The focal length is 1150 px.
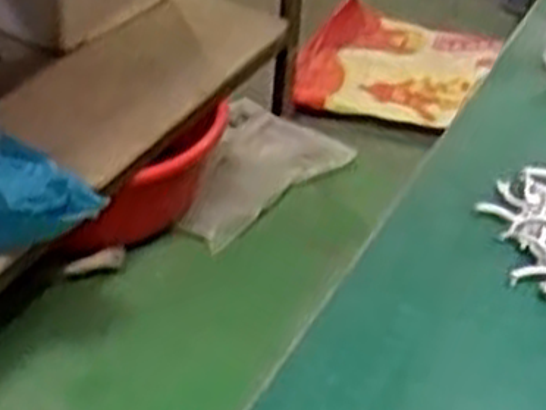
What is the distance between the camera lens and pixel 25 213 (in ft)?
4.195

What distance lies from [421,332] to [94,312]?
3.783 feet

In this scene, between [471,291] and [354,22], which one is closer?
[471,291]

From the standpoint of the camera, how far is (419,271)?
48.8cm

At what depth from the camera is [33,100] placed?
169.4cm

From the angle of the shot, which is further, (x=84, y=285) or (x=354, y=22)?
(x=354, y=22)

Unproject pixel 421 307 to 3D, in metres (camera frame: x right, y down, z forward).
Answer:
(0.060, 0.042, 0.471)

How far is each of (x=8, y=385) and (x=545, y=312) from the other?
3.404 feet

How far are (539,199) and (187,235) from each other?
1.173m

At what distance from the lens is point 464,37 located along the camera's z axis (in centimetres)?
211.9

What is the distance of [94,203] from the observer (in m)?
1.320

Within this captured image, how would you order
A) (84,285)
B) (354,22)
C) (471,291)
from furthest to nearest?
(354,22) → (84,285) → (471,291)

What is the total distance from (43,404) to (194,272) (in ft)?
1.128

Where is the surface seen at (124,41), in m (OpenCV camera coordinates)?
(-0.227, -0.248, 1.746)

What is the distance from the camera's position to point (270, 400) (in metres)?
0.420

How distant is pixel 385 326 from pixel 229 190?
1.314 metres

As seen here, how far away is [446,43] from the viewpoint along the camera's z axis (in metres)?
2.161

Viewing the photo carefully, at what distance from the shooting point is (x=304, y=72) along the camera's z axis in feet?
6.766

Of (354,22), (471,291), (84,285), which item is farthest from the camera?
(354,22)

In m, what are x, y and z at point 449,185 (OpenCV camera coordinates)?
(0.081, -0.008, 0.537)

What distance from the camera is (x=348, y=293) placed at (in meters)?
0.462

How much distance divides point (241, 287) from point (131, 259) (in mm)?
163
